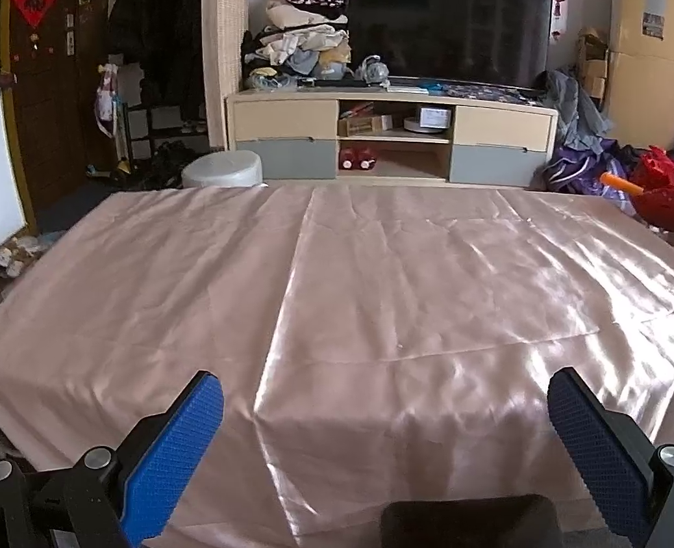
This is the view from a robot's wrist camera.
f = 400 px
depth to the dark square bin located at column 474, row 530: 15 inches
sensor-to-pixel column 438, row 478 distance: 13 inches
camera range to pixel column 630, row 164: 58 inches
